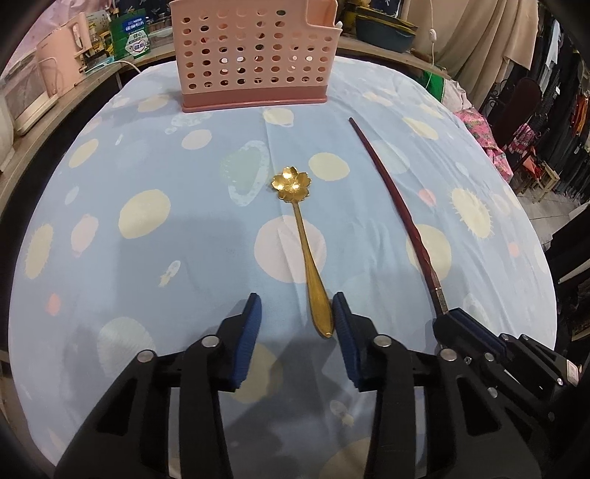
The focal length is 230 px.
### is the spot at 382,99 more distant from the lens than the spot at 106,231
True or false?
True

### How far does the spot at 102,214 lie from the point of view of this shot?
About 13.9 cm

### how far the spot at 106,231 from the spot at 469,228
About 31.7 cm

